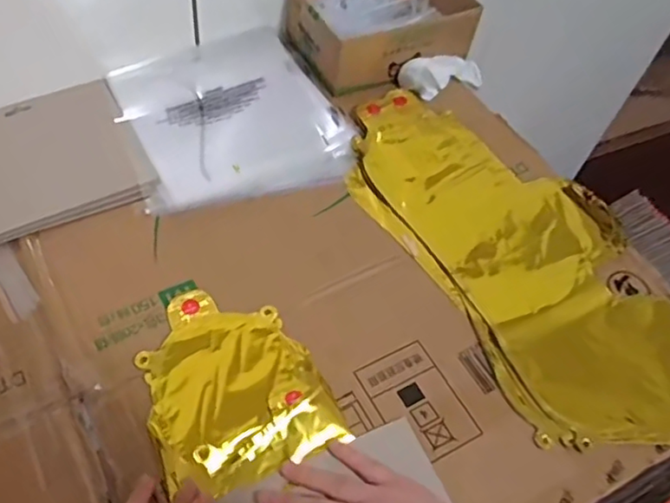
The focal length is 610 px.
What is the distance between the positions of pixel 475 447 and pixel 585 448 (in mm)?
87

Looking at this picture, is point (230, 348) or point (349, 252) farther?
point (349, 252)

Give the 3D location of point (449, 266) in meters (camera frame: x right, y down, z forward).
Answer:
(0.102, 0.015, 0.571)

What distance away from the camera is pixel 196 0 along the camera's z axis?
2.158ft

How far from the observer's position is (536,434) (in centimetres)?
49.6

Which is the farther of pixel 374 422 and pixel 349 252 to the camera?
pixel 349 252

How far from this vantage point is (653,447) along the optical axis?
1.659 ft

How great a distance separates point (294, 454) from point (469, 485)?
0.437 feet

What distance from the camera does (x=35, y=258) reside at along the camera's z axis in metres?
0.517

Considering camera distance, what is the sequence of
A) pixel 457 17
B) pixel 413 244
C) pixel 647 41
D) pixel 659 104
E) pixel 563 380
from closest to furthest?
pixel 563 380 < pixel 413 244 < pixel 457 17 < pixel 647 41 < pixel 659 104

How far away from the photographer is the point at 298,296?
1.766 feet

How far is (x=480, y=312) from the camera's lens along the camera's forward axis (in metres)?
0.546

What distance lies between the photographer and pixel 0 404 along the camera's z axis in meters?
0.443

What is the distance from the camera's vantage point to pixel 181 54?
2.280 feet

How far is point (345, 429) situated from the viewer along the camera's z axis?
18.55 inches

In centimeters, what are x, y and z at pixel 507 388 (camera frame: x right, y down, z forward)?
(13.9, 11.3, 51.4)

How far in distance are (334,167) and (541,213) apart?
0.205 metres

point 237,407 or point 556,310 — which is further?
point 556,310

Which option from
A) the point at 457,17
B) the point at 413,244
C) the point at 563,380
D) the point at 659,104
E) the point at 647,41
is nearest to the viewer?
the point at 563,380

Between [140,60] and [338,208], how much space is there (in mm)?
298

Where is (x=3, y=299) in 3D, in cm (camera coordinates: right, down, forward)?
(-28.3, 4.1, 49.1)

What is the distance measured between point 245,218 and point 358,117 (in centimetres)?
18.3

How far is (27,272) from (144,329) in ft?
0.397
